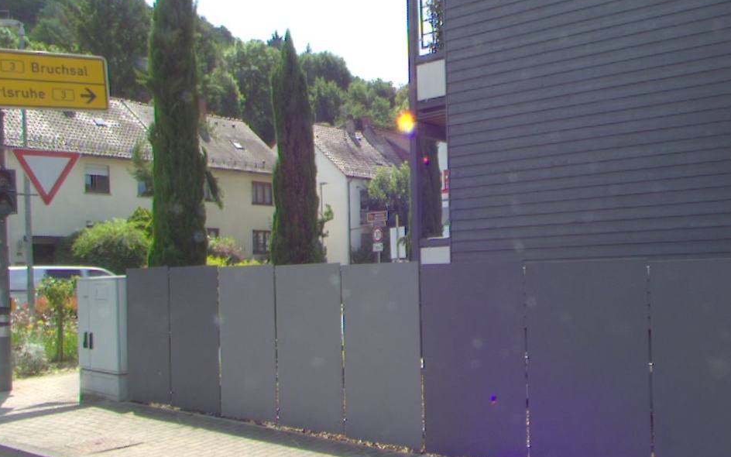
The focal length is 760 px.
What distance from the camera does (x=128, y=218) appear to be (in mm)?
40299

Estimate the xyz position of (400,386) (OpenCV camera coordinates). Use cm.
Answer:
(28, 120, 592)

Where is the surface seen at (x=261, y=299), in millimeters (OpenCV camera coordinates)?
(-948, 640, 7188)

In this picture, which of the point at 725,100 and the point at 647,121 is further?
the point at 647,121

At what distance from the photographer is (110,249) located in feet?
111

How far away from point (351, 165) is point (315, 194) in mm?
41233

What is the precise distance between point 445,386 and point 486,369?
1.28ft

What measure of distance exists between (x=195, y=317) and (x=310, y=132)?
5.10m

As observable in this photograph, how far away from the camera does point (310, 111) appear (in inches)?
487

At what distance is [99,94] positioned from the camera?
1135 centimetres

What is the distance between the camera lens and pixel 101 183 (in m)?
41.9

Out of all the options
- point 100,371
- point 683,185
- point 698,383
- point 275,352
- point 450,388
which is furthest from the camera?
point 100,371

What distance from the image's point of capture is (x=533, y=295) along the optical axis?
525 cm

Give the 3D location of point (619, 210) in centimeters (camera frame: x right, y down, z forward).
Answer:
(279, -20, 813)

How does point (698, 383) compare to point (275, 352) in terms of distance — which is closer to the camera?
point (698, 383)

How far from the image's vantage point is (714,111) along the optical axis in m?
7.51

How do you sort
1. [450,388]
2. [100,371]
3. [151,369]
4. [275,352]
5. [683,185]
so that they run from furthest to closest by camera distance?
[100,371], [151,369], [683,185], [275,352], [450,388]

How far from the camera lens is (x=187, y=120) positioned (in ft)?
34.1

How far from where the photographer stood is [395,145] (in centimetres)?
5994

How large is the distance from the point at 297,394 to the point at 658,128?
15.0 ft

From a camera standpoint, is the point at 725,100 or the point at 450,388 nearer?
the point at 450,388

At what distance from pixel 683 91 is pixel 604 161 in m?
1.09

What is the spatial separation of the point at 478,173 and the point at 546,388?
452 cm
